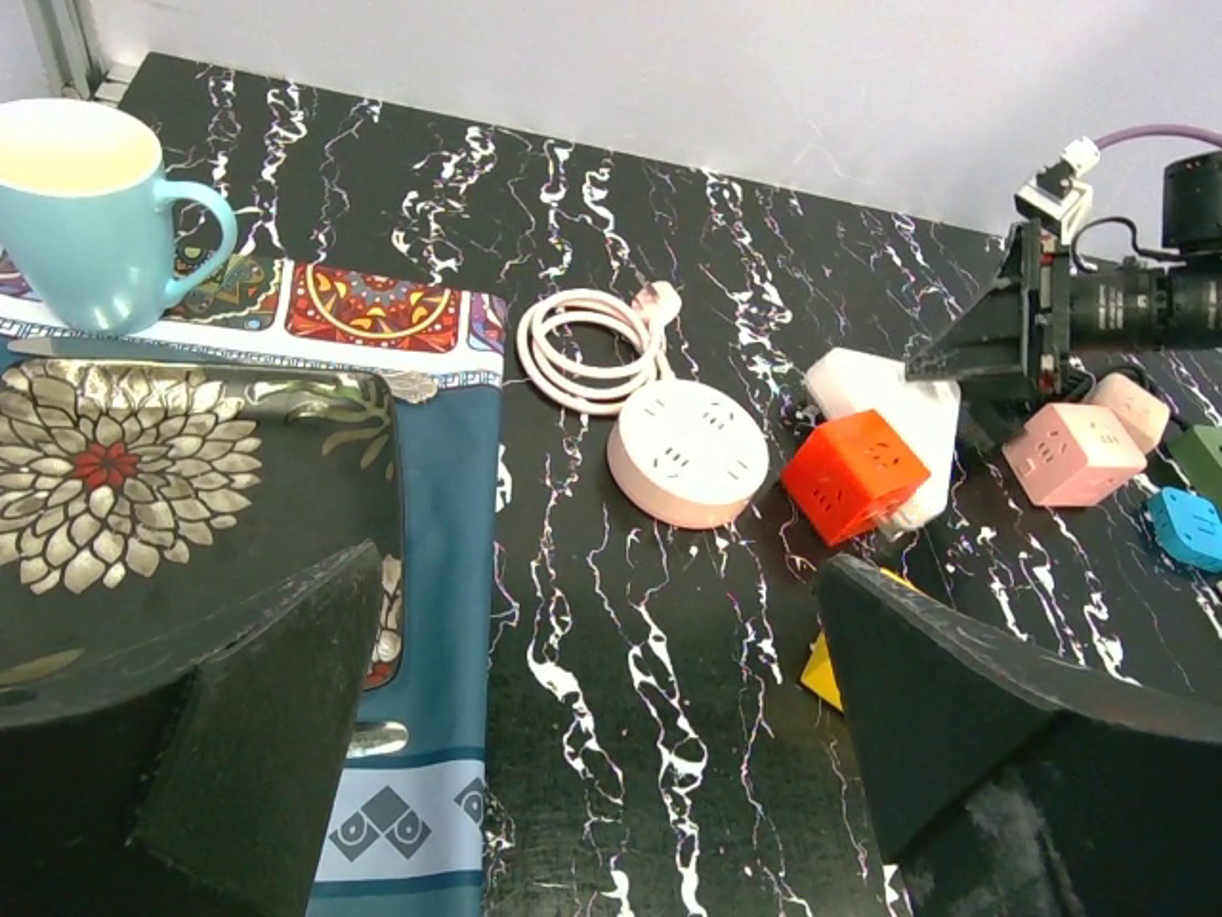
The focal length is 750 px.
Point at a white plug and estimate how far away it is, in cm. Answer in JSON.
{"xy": [684, 449], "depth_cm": 46.2}
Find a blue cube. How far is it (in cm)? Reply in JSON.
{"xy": [1186, 516], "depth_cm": 58.8}
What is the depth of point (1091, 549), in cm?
55.8
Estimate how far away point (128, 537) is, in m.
0.353
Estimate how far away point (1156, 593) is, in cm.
54.9
